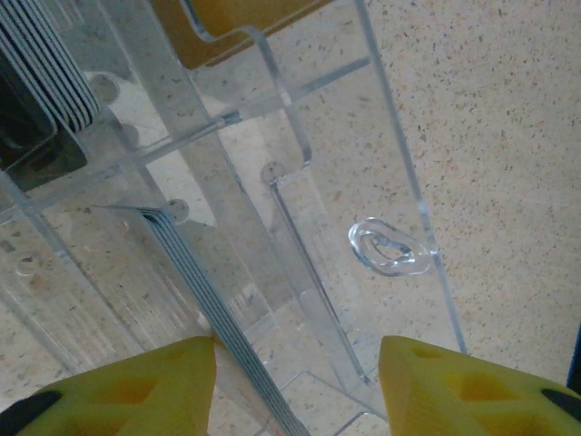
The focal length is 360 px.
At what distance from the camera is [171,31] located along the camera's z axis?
0.448 feet

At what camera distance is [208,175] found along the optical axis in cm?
15.4

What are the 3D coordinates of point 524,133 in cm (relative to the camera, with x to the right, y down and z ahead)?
(18.0, -6.8, 27.2)

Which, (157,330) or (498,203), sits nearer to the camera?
(157,330)

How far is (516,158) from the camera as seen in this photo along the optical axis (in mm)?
271

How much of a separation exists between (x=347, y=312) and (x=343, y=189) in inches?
2.80

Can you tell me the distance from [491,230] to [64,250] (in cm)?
27.4

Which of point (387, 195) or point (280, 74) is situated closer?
point (280, 74)

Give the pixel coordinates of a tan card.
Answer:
[236, 24]

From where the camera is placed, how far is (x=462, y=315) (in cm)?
26.7

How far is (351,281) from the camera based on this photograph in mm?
204

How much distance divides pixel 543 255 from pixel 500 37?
192 millimetres

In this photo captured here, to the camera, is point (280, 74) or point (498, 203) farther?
point (498, 203)

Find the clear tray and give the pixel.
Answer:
(399, 191)

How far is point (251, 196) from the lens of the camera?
0.545ft

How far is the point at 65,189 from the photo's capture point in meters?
0.129

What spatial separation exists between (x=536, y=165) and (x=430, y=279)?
143 mm

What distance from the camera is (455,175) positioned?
9.36 inches

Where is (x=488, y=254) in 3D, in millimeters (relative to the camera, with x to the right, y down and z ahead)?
(152, 25, 272)
